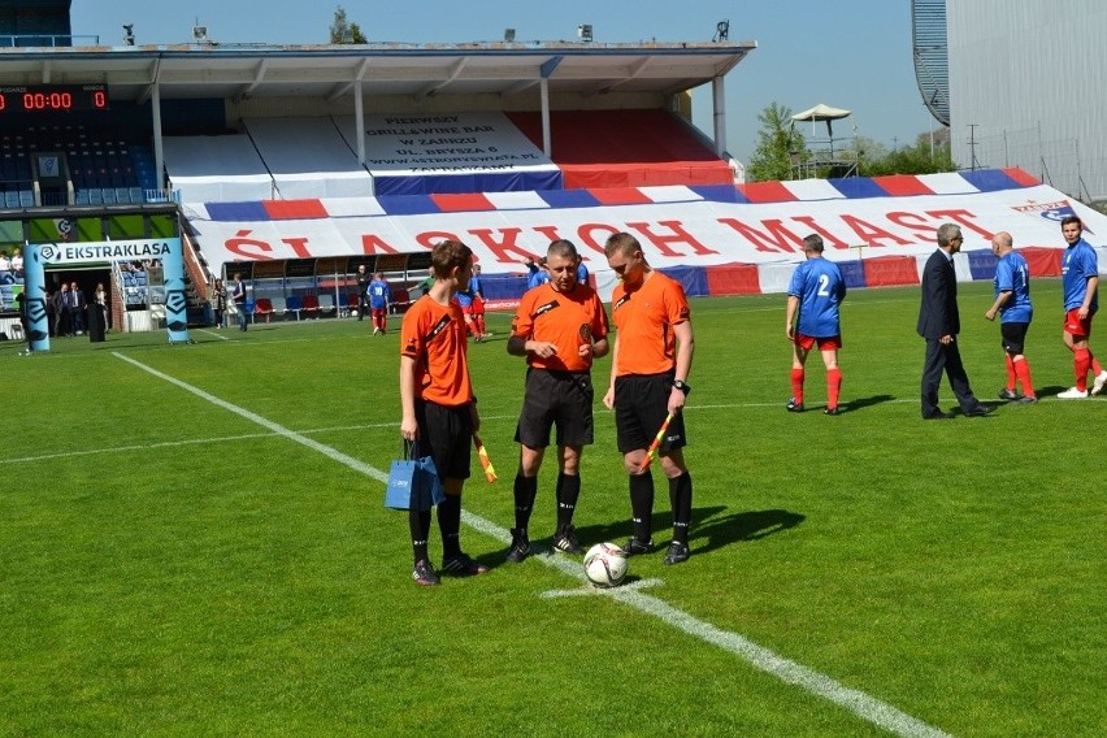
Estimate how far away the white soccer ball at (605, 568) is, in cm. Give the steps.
Opposite edges: (582, 565), (627, 565)
Physical size ≈ 23.3 cm
Size in pixels = 627 - 582 = 45 px
Focal length ≈ 1510 px
Distance from the camera = focal length * physical size / size in pixels = 1510 * 23.3 / 45 = 781.8 cm
